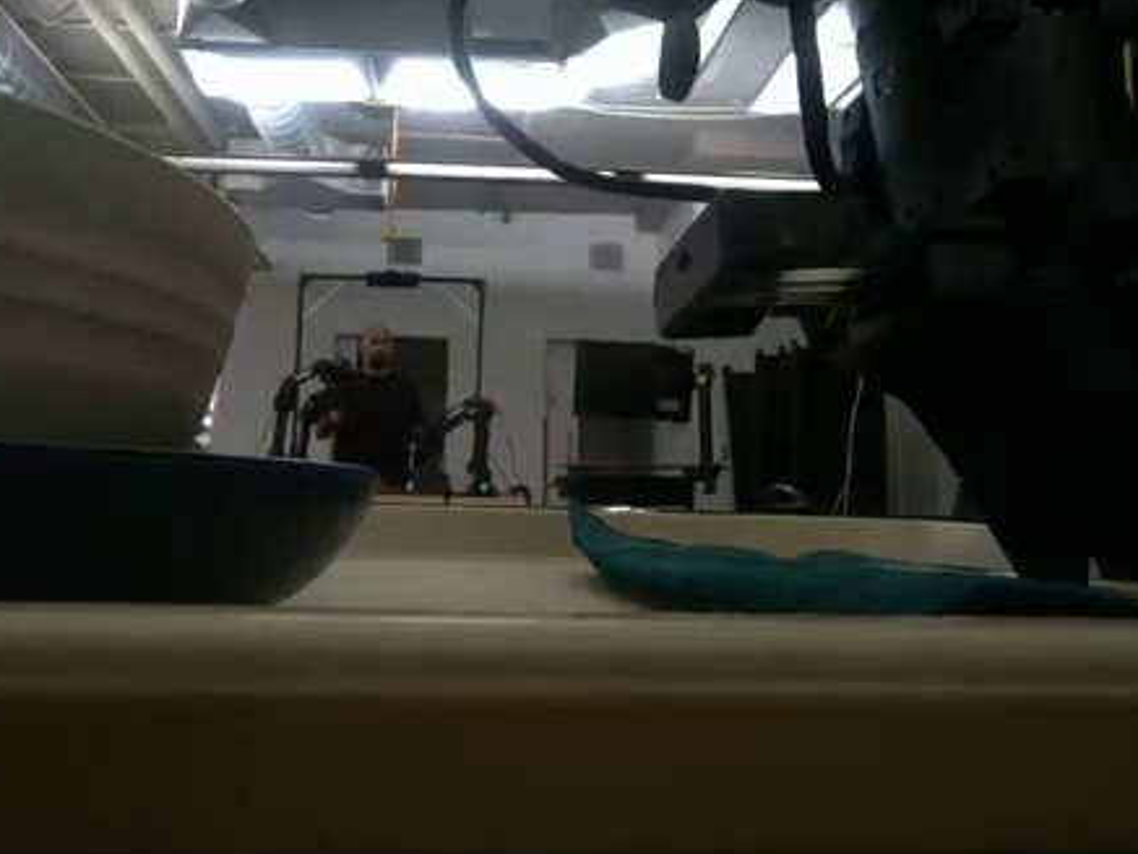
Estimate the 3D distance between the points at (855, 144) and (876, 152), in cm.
0.6
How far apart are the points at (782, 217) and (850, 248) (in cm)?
1.6
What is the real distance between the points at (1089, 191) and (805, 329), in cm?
8.7
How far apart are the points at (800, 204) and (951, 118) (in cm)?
6.2
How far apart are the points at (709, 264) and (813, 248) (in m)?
0.021
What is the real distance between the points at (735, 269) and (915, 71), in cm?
8.9
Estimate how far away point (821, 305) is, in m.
0.271
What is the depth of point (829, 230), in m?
0.179
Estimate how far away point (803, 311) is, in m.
0.282
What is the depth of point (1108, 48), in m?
0.202
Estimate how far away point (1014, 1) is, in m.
0.200
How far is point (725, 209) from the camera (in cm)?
18.1
